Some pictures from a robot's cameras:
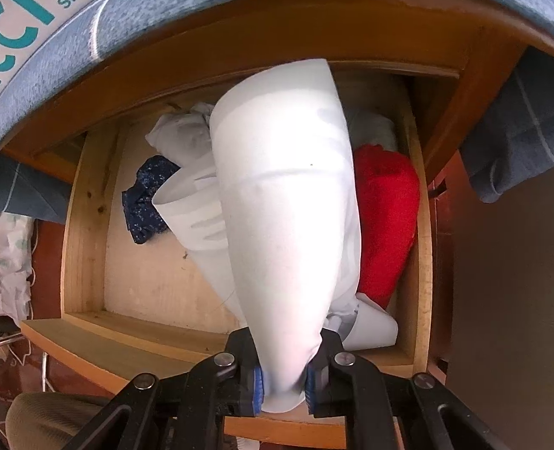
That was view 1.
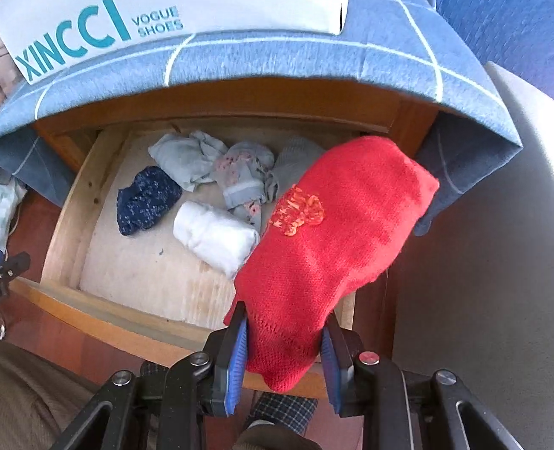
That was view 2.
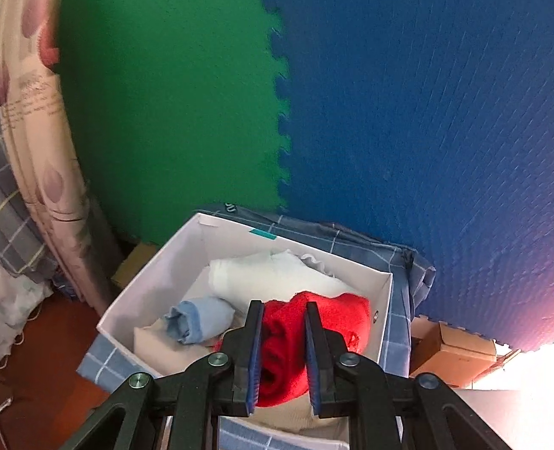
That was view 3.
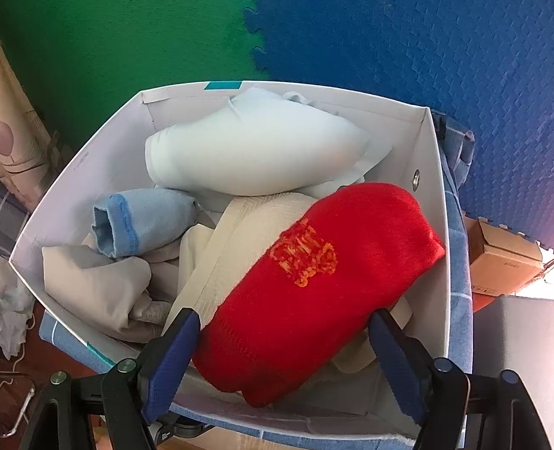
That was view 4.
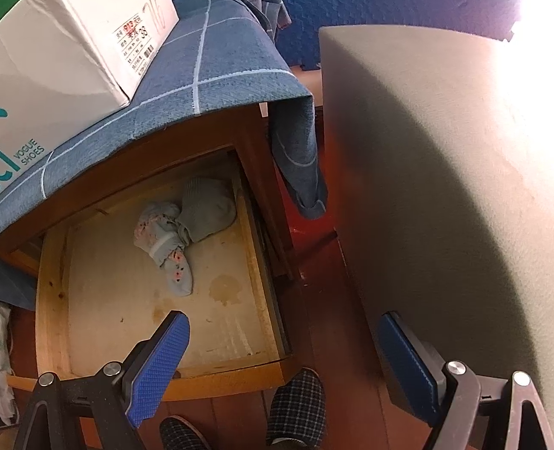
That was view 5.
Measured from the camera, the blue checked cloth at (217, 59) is 0.126 m away.
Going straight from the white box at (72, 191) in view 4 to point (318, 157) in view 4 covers 0.207 m.
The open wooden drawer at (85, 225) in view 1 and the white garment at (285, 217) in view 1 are 0.315 m apart.
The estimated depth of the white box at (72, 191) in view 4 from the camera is 0.177 m.
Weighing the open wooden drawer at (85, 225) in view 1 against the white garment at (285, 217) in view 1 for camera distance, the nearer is the white garment.
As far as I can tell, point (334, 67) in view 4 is 0.312 m from the camera.
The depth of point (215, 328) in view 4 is 0.105 m.
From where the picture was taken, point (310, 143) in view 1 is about 0.077 m away.
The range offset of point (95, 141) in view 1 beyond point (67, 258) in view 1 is 0.043 m.
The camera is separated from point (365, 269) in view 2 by 0.104 m.
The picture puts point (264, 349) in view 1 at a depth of 0.080 m.
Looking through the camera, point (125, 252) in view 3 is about 0.827 m away.
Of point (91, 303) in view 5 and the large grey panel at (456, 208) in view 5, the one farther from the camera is point (91, 303) in view 5.
